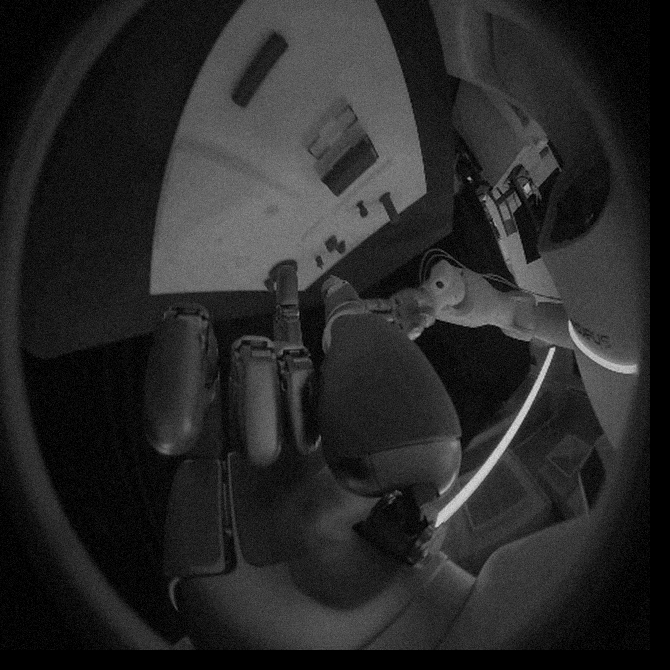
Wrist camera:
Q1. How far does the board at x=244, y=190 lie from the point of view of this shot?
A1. ~17.9 cm

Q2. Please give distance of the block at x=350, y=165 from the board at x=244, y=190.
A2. ~12.3 cm

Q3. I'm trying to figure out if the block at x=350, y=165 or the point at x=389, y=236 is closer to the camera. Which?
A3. the block at x=350, y=165

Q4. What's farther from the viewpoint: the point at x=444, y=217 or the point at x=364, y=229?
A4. the point at x=444, y=217

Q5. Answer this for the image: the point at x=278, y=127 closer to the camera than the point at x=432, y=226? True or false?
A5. true

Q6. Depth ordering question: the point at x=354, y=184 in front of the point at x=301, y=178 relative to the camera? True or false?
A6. false

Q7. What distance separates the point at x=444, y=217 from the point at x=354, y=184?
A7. ~42.8 cm

